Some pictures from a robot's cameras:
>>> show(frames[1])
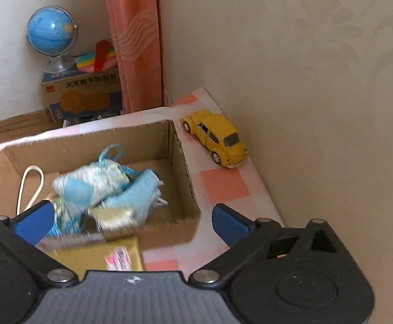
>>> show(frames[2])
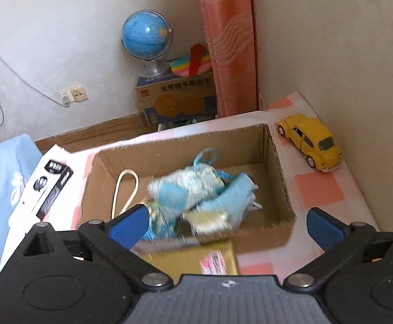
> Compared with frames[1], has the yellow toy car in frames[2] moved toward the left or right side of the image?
right
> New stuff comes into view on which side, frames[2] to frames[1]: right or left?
right
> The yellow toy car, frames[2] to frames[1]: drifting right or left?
left
